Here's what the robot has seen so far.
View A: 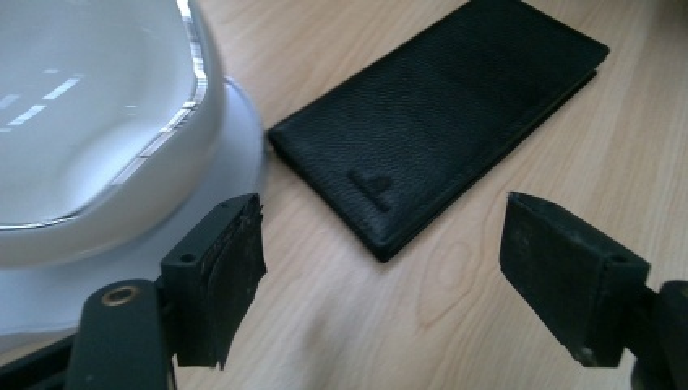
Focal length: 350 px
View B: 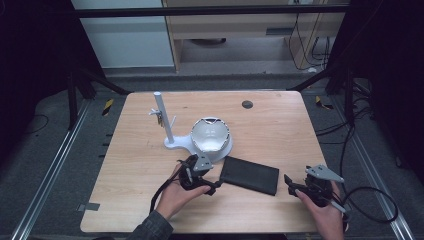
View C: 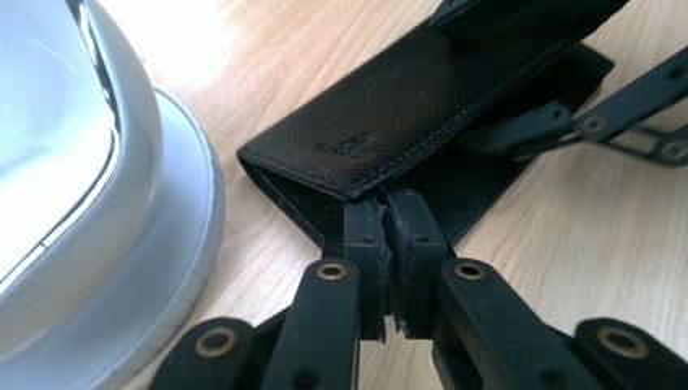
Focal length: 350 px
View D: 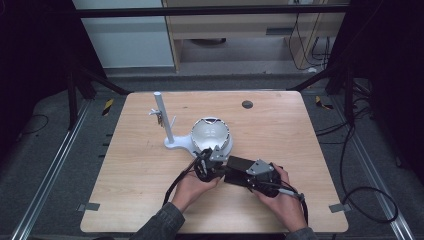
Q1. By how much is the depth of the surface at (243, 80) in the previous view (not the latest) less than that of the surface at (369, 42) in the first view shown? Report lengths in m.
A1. 0.047 m

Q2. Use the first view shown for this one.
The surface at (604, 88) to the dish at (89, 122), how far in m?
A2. 0.298 m

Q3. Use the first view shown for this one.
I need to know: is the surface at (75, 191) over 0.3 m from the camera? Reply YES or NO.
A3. NO

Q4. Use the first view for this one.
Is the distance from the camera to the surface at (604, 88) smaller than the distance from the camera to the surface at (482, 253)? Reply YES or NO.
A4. NO

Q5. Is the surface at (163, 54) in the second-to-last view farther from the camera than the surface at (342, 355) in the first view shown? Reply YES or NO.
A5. YES

